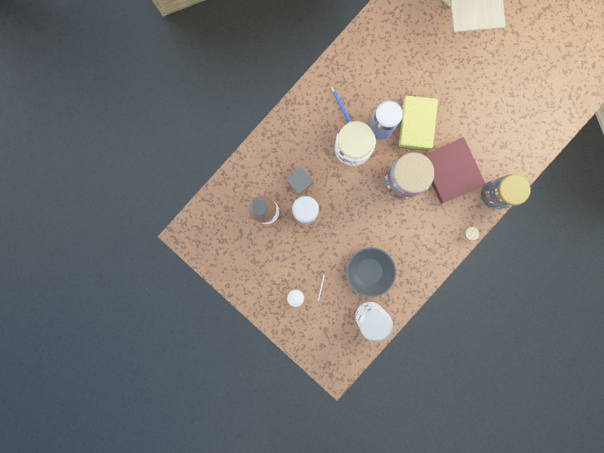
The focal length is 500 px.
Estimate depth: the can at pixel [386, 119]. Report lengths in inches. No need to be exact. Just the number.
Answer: 39
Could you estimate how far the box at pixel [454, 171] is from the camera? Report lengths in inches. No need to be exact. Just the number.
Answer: 43
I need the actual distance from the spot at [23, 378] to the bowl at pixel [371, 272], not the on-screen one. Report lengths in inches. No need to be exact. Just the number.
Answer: 68
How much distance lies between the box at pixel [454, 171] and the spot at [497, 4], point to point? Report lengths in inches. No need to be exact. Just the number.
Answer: 13
